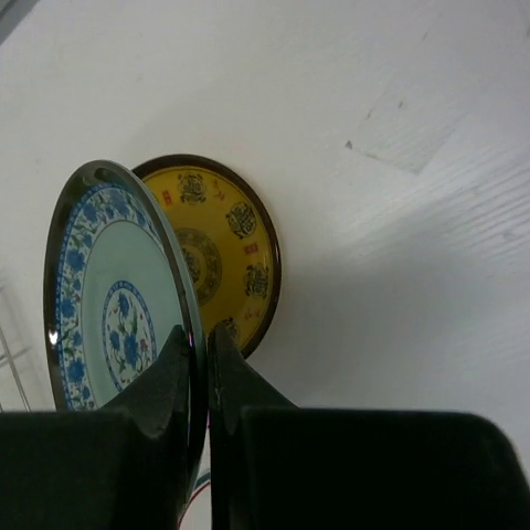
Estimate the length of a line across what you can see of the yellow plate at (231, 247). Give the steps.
Actual size ≈ 12.2 cm
Edges: (184, 155), (264, 333)
Size in the image = sqrt((264 - 184)^2 + (333 - 155)^2) = 195 px
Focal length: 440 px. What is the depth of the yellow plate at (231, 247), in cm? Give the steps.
Depth = focal length * actual size / size in the image = 440 * 12.2 / 195 = 27.5 cm
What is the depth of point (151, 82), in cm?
31.1
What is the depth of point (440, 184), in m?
0.23
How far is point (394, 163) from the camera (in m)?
0.24
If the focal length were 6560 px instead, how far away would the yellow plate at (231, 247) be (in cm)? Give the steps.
Depth = focal length * actual size / size in the image = 6560 * 12.2 / 195 = 410.4 cm
